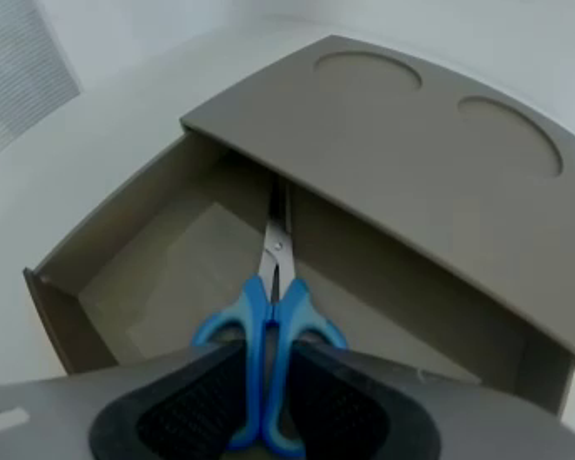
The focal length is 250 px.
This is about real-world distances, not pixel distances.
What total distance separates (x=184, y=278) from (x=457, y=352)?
149mm

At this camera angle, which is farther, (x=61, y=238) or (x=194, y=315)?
(x=61, y=238)

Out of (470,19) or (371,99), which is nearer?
(371,99)

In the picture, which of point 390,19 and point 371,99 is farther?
point 390,19

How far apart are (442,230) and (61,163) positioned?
328mm

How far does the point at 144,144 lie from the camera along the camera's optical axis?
0.21m

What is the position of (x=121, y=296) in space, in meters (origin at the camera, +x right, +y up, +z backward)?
(-0.094, -0.039, -0.125)

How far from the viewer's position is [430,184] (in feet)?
0.37

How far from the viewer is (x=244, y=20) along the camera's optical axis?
45.3cm

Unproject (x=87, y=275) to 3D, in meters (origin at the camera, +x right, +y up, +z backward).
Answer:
(-0.120, -0.028, -0.126)

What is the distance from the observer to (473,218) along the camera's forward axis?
10.3 cm

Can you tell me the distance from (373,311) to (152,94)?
33.3 cm

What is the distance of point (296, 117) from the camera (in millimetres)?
135

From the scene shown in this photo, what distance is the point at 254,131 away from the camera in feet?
0.42

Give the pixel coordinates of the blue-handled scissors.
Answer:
[271, 318]

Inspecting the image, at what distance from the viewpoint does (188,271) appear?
5.28 inches

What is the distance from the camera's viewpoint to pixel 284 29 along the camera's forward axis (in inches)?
15.33

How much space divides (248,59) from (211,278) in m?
0.33

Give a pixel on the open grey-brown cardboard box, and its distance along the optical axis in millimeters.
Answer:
(433, 158), 122 millimeters
